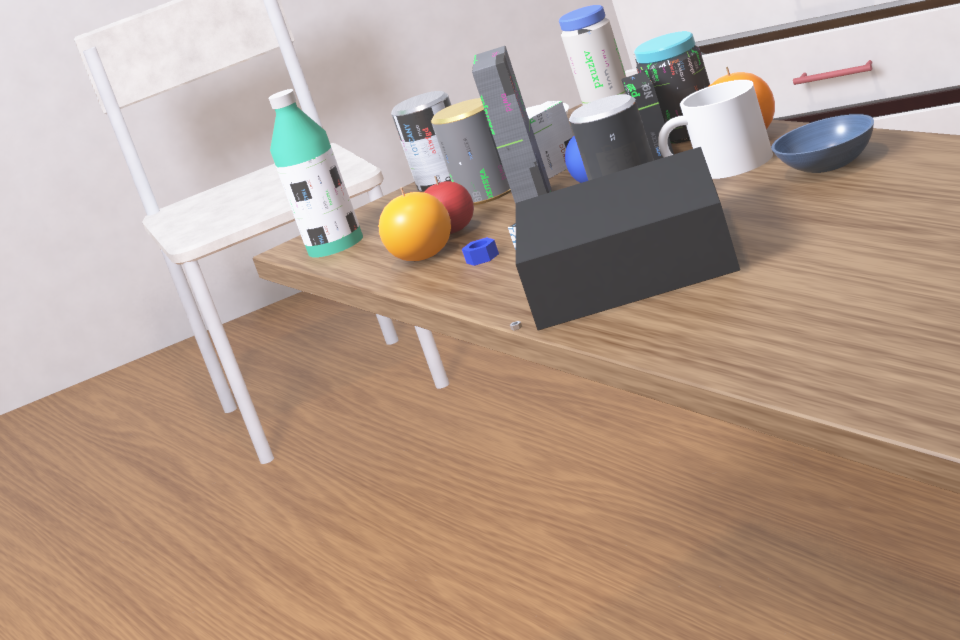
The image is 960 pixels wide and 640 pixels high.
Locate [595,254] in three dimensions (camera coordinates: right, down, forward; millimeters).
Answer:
(107, -61, 1836)

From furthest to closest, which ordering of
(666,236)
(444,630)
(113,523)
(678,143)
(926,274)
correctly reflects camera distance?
(113,523) > (444,630) > (678,143) > (666,236) > (926,274)

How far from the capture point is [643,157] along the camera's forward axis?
83.39 inches

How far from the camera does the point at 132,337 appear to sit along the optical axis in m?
4.795

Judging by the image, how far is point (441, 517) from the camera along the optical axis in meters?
3.366

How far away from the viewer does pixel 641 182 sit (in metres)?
1.955

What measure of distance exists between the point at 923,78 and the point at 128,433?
76.85 inches

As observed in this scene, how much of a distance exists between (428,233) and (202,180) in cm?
268.4

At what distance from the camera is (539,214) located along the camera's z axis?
6.445ft

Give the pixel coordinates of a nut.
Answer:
(480, 251)

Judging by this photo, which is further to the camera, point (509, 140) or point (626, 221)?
point (509, 140)

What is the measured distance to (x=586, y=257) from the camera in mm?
1837

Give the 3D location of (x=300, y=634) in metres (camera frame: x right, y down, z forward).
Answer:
(-0.283, 0.495, 3.121)

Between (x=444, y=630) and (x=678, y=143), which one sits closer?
(x=678, y=143)

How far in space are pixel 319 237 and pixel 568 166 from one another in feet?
1.035

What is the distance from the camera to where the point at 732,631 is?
2.705 meters

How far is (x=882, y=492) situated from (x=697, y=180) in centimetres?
117.7

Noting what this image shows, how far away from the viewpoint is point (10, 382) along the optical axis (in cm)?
472.8
